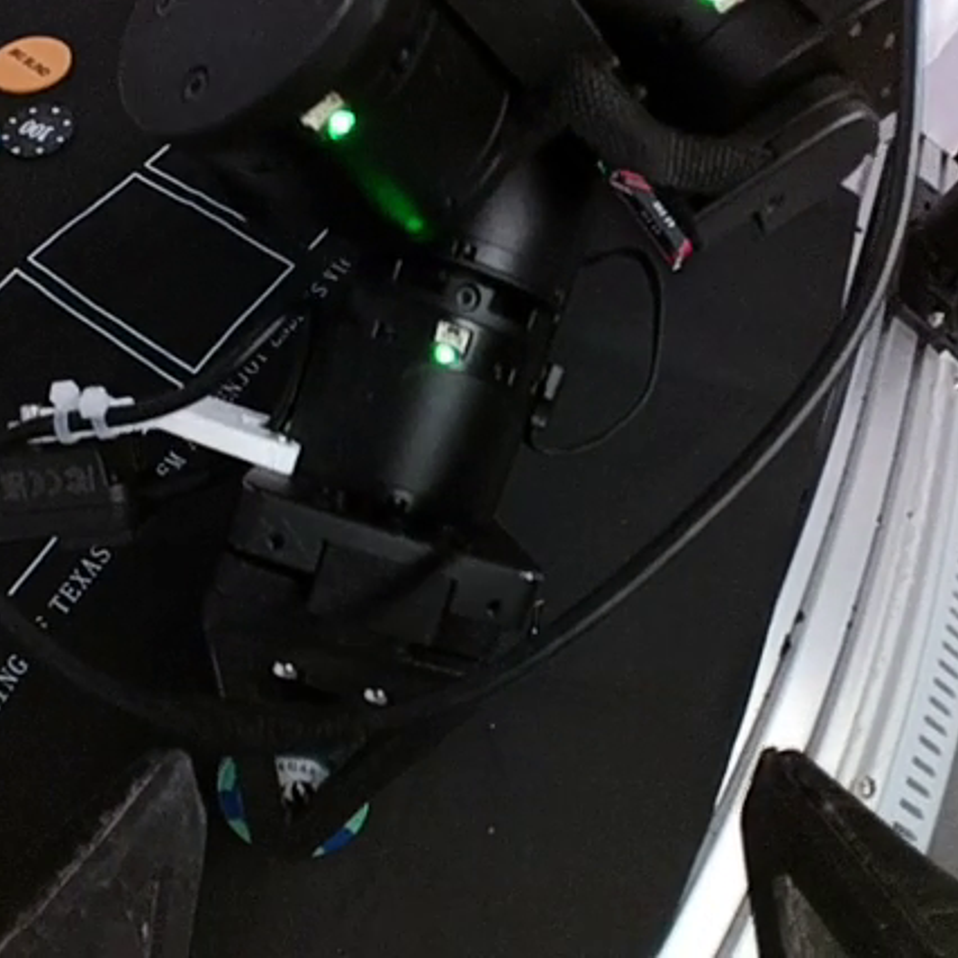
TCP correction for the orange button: Left 240mm / up 109mm
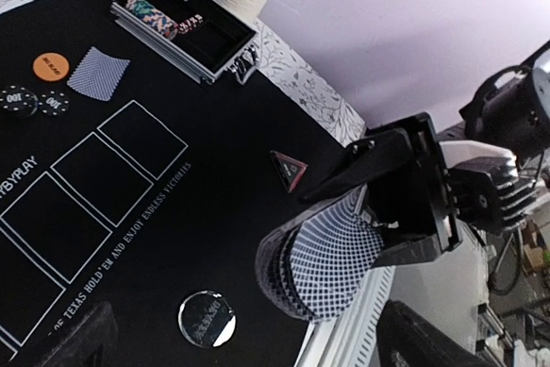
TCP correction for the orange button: Left 248mm / up 44mm
